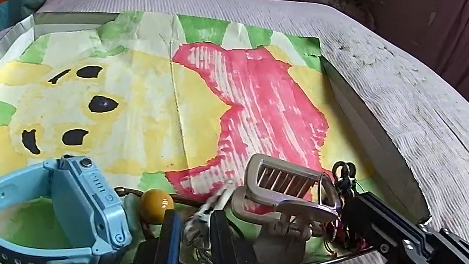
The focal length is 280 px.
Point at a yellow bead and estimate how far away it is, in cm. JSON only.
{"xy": [154, 200], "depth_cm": 13.1}
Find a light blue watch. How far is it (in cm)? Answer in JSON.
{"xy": [87, 209], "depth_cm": 10.2}
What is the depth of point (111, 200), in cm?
10.6
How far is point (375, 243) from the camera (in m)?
0.115
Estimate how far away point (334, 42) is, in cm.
36.5
